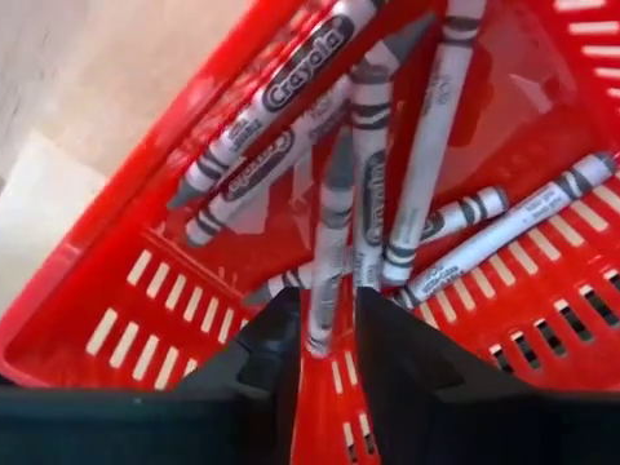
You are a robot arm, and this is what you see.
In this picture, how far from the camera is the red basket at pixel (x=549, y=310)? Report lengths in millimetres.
Somewhere near 117 millimetres.
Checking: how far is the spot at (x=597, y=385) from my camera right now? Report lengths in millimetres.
Around 102 millimetres.
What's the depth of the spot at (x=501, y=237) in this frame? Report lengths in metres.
The spot at (x=501, y=237) sits about 0.132 metres away.
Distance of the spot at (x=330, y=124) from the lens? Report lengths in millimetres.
It's 112 millimetres away.
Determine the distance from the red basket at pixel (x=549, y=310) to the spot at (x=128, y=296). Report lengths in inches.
roughly 4.7 inches
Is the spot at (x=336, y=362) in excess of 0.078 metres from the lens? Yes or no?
Yes.
